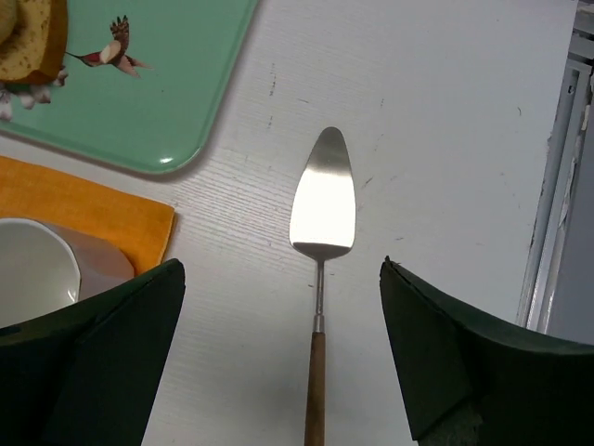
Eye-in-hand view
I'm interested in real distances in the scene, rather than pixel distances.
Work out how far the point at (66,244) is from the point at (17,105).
8.2 in

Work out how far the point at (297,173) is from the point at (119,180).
6.4 in

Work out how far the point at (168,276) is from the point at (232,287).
7.6 in

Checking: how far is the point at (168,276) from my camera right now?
5.2 in

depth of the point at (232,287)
12.6 in

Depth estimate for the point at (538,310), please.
13.6 in

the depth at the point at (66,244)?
8.2 in

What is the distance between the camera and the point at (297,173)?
13.3 in

